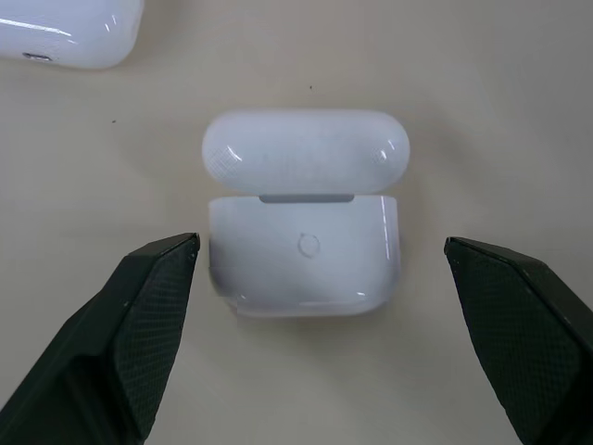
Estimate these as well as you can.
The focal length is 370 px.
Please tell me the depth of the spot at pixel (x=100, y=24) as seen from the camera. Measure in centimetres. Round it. It's roughly 10 cm from the lens.
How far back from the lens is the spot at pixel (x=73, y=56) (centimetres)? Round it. Around 11 cm.
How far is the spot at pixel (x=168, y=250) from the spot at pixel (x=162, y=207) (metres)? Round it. approx 0.03 m
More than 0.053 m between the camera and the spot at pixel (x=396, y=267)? yes
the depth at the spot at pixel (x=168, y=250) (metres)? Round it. Approximately 0.08 m.
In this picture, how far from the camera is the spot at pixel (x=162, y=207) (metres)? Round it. About 0.10 m.
